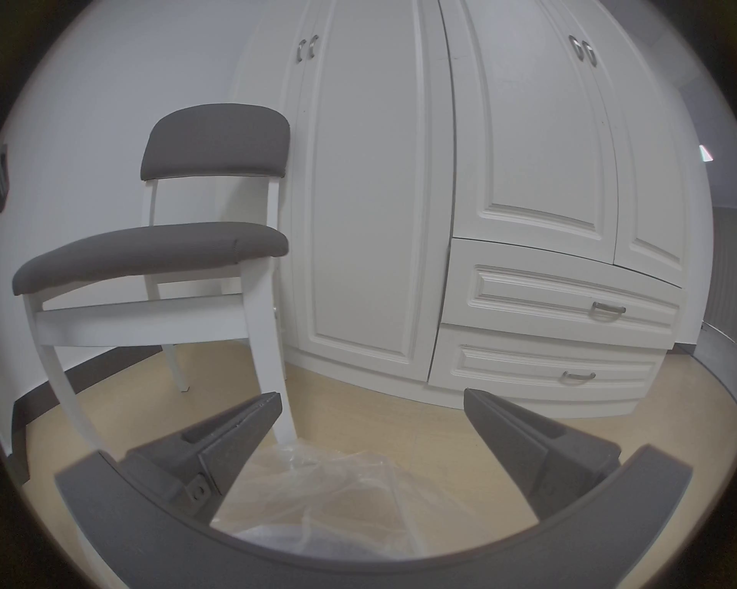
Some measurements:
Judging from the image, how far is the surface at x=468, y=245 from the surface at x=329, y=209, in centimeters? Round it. 32 cm
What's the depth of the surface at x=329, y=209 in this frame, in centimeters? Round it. 45 cm
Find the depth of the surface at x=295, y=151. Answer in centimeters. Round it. 43 cm
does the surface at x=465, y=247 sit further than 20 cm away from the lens yes
